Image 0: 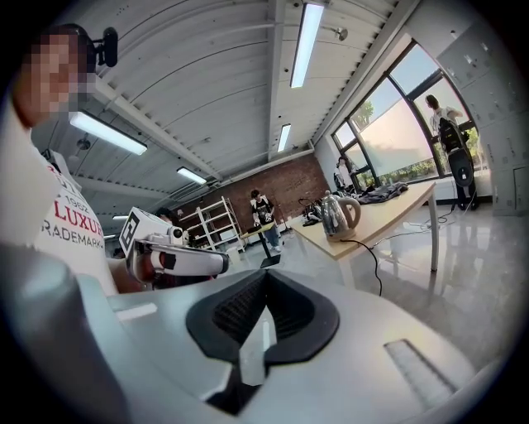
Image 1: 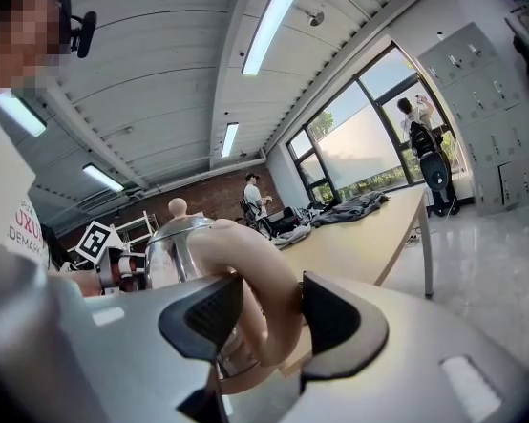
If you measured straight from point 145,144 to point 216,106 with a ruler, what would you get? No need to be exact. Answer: That's roughly 1.5m.
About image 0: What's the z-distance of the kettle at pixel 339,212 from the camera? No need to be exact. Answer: About 0.5m from the camera.
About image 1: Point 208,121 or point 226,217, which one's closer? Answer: Point 208,121 sits closer.
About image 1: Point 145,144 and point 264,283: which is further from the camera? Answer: Point 145,144 is more distant.
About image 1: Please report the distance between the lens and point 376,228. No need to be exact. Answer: Approximately 0.4m.
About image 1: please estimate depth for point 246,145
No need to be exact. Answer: 4.0m.
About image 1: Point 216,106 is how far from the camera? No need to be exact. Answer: It's roughly 1.8m from the lens.
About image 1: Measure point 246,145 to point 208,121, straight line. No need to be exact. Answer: Estimated: 1.7m.
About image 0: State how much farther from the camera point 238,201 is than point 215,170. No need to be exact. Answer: I'd say 0.6m.
